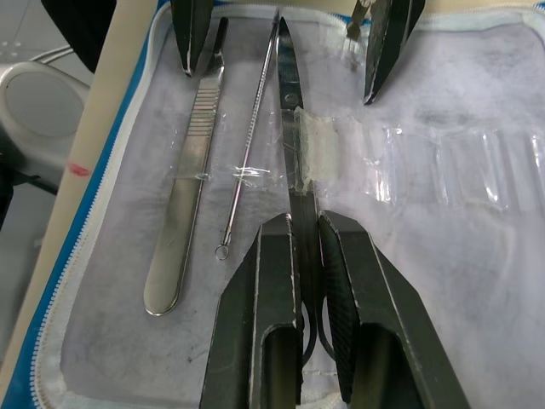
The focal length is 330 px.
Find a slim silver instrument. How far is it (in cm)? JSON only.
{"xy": [167, 268], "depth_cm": 10.8}
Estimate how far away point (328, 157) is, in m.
0.123
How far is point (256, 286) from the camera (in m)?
0.066
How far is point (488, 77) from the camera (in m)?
0.135
